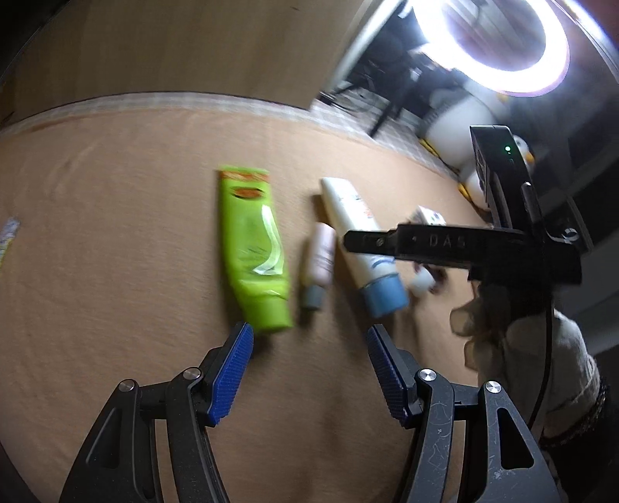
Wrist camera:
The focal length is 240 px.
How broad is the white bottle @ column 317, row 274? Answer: 22 mm
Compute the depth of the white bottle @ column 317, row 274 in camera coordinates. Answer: 181 mm
